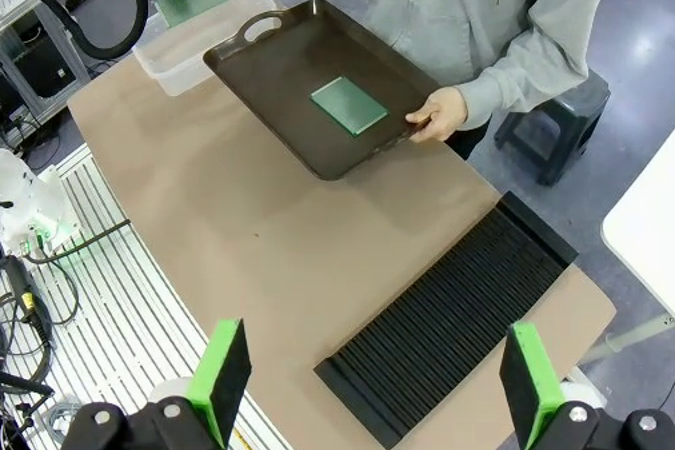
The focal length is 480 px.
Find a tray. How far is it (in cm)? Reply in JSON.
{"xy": [274, 52], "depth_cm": 86.7}
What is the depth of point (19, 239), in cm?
93.2
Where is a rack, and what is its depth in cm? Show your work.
Position in the image: (456, 321)
Edge pixels: (415, 281), (485, 355)
Size in the image = √((485 − 415)² + (355 − 281)²) = 102 px
True size ≈ 17.5 cm
Distance = focal length × true size / size in the image = 480 × 17.5 / 102 = 82.4 cm
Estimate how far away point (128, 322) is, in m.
0.927
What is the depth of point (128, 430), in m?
0.091
